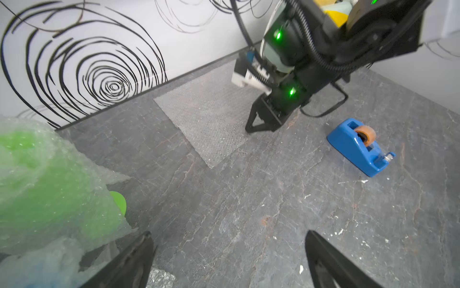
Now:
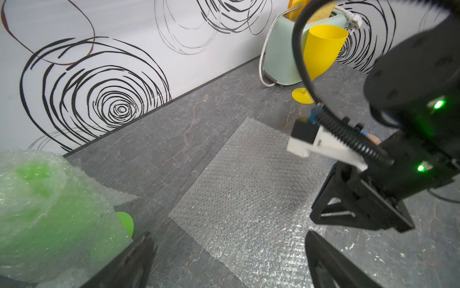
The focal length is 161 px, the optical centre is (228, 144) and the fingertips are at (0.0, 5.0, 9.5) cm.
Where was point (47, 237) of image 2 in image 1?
[33, 209]
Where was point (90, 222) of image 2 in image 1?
[81, 197]
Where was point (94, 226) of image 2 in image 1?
[85, 202]
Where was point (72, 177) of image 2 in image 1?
[61, 149]
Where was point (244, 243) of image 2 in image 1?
[237, 225]
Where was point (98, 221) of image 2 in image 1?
[90, 197]
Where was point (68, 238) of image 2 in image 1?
[57, 212]
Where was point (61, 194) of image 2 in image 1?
[49, 164]
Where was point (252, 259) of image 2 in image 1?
[245, 242]
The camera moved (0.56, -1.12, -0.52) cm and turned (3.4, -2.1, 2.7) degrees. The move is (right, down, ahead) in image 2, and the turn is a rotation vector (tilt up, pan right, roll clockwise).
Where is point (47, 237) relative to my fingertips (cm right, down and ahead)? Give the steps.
In image 1: (33, 209)
Lens distortion: small, but non-square pixels can throw off triangulation
Depth by eye ≈ 14.9 cm
Right of the camera ≈ -16.9 cm
Down from the camera ≈ 8.1 cm
From the fingertips = (right, down, depth) − fingertips = (-16.9, 8.1, 14.9) − (0.0, 5.0, 9.5) = (-16.9, 3.1, 5.4) cm
Would the fingertips close on that exact spot? no
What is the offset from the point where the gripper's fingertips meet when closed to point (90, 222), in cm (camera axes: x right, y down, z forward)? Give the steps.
In image 1: (81, 197)
Lens distortion: small
With the camera's turn undone = (81, 197) rotated by (-3.4, 2.1, -2.7) degrees = (91, 213)
Parallax in y = 213 − 222 = -9 px, too small to triangulate
Depth by eye ≈ 18.4 cm
Right of the camera ≈ -15.8 cm
Down from the camera ≈ 8.3 cm
From the fingertips = (right, down, depth) − fingertips = (-15.8, 8.3, 18.4) − (0.0, 5.0, 9.5) = (-15.8, 3.3, 8.9) cm
Would the fingertips close on that exact spot? no
